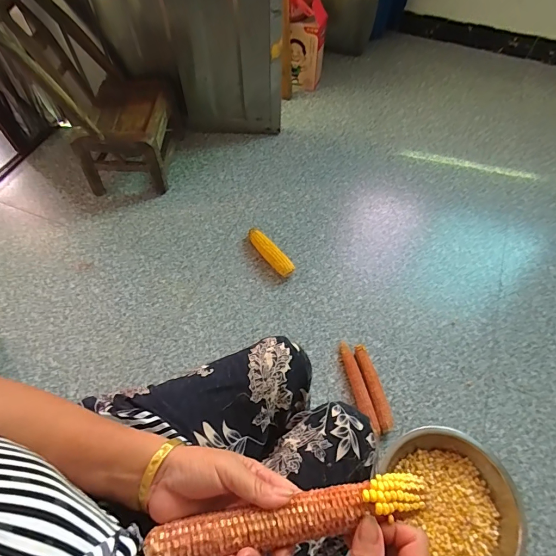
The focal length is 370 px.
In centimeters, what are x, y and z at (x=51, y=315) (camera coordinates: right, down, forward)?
(-60.2, 9.9, 96.9)

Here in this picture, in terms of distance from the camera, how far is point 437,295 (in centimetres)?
105.5

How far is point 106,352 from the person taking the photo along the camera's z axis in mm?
924

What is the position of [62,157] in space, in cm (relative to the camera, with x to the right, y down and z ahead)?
(-73.2, -41.0, 124.9)

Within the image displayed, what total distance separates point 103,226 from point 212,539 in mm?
1059

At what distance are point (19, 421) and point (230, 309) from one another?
0.718m

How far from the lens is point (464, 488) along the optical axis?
767mm

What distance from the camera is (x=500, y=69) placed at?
5.808 feet

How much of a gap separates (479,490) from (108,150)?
1.257 meters

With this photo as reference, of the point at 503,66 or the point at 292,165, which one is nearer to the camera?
the point at 292,165

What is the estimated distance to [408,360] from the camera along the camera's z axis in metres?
0.943

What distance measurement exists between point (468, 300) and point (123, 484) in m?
1.016

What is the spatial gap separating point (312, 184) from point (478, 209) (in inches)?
22.41

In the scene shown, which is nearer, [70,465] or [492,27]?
[70,465]

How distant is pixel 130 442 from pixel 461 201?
129.0 centimetres

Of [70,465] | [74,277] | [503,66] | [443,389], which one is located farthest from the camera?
[503,66]

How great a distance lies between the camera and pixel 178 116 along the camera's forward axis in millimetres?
1313

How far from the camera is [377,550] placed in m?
0.254

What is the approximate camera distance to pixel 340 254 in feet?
3.683

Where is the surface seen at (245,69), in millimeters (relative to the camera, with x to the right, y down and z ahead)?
(-116, -742, 1317)

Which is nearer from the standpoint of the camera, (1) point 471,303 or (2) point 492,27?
(1) point 471,303

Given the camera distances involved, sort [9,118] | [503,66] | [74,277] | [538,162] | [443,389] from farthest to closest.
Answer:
[503,66]
[538,162]
[9,118]
[74,277]
[443,389]

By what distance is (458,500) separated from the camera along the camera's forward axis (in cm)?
75.1
